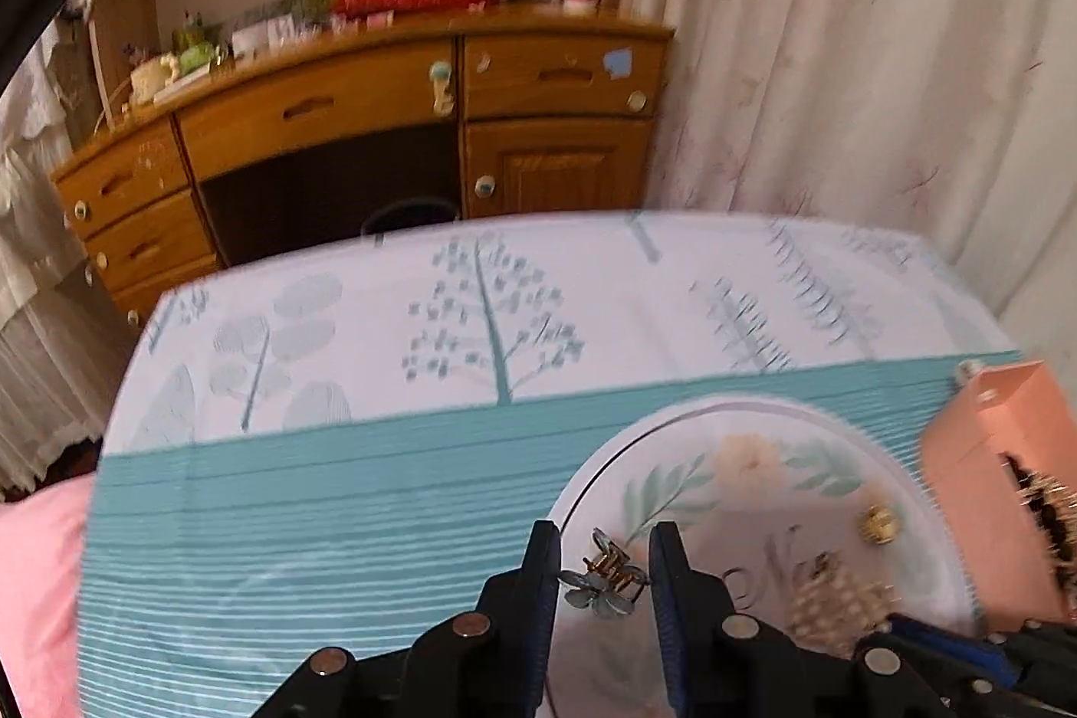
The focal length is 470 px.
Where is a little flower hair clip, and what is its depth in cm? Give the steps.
Position in the image: (607, 578)
Edges: (585, 567), (635, 608)
Apparent size = sqrt((635 - 585)^2 + (608 - 567)^2) = 65 px
Real size: about 2.3 cm
Depth = focal length * real size / apparent size = 470 * 2.3 / 65 = 16.6 cm
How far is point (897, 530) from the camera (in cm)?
18.0
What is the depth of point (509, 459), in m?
0.18
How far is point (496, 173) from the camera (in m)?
0.72
